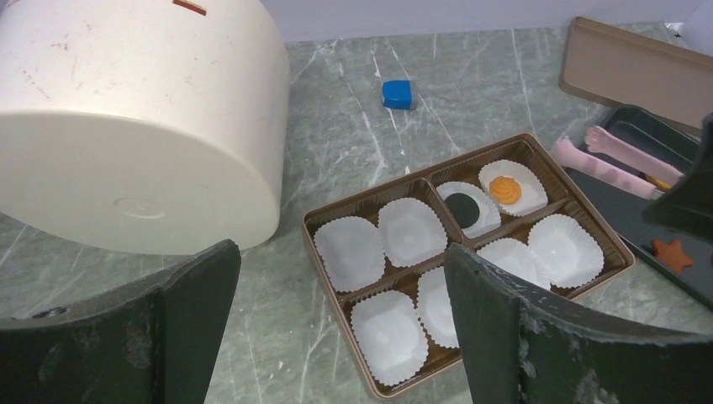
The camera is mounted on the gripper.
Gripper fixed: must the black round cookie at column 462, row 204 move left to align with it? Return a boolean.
True
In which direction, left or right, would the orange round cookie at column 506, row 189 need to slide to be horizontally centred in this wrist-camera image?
Left.
